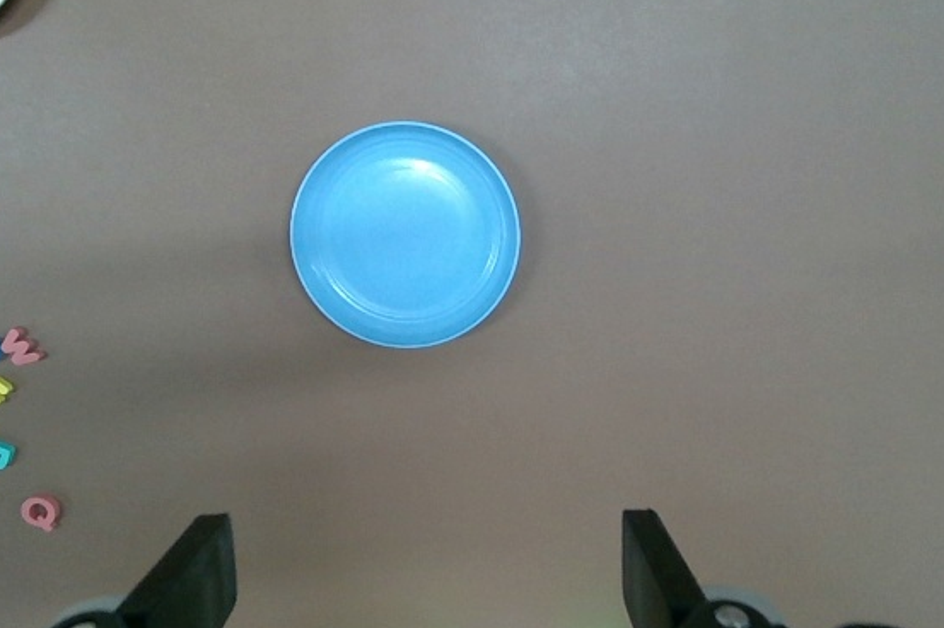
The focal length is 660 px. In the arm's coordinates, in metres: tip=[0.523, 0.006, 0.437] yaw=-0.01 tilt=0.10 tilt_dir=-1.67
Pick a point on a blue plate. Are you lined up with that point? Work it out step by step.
Blue plate: pixel (407, 236)
Going straight down, the gripper lands at: (460, 241)
Error right in the image ≈ -0.047 m
Error up in the image ≈ 0.005 m
Image right, in the arm's axes = (cos(yaw), sin(yaw)) = (cos(-0.01), sin(-0.01)) = (1.000, -0.010)
Image up, in the arm's axes = (-sin(yaw), cos(yaw)) = (0.010, 1.000)
Move = error right · image right + error up · image up = -0.047 · (1.000, -0.010) + 0.005 · (0.010, 1.000) = (-0.047, 0.005) m
Target = tip + move = (0.523, 0.006) + (-0.047, 0.005) = (0.476, 0.011) m
Distance to move = √((-0.047)² + 0.005²) = 0.047 m
Lined up (within 0.02 m)? 0.047 ≥ 0.02, so no
